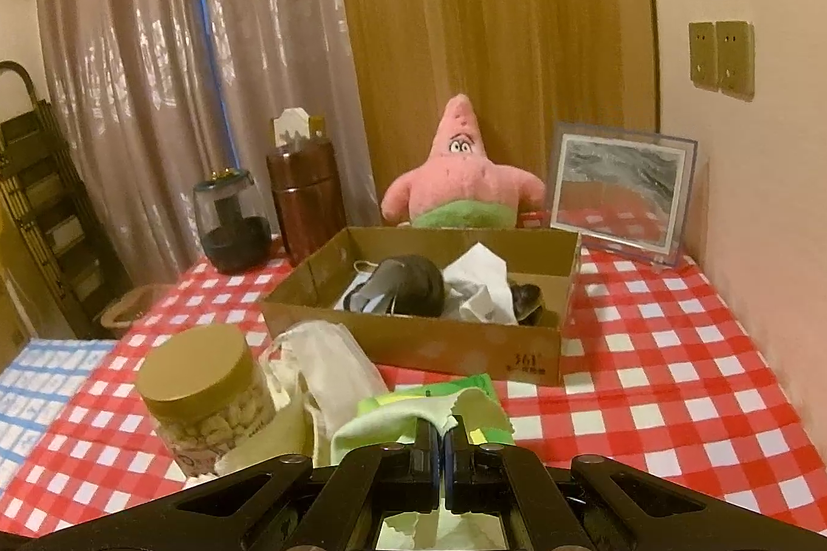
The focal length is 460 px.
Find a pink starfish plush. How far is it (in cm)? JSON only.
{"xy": [460, 188], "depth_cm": 60.6}
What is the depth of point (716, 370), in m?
0.386
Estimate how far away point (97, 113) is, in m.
1.500
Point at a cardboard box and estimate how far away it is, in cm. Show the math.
Pixel: (541, 257)
Endpoints: (286, 278), (568, 309)
Size in pixels = sqrt((568 - 286)**2 + (309 - 278)**2) = 284 px
Actual size ~ 34.2 cm
Distance = focal length * actual size / size in pixels = 460 * 34.2 / 284 = 55.4 cm
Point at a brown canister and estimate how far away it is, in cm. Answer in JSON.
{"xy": [305, 183], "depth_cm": 63.1}
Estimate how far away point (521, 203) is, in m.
0.661
